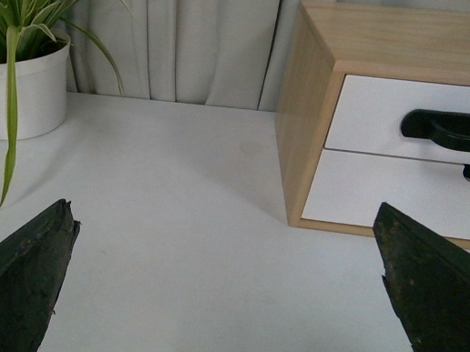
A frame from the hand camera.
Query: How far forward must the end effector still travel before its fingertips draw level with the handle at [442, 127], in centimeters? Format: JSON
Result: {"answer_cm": 21.2}
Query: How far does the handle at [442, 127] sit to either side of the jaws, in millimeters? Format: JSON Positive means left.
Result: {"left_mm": -222}
